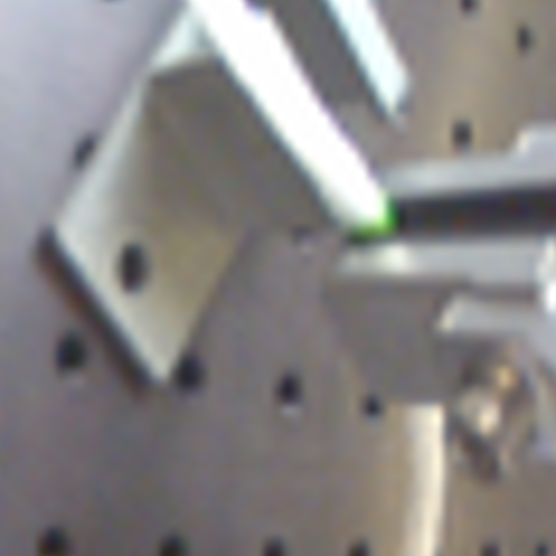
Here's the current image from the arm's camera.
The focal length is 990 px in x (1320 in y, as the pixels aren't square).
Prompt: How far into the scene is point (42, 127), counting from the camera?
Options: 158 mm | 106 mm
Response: 158 mm

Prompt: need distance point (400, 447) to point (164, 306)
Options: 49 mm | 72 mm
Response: 72 mm

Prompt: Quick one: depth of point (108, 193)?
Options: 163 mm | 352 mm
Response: 163 mm

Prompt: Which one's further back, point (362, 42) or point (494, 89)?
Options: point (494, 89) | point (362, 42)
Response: point (494, 89)

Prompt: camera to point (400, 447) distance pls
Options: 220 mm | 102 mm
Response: 220 mm

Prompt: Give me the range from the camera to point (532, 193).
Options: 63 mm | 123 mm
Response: 123 mm

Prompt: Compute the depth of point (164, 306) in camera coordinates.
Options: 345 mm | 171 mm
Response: 171 mm

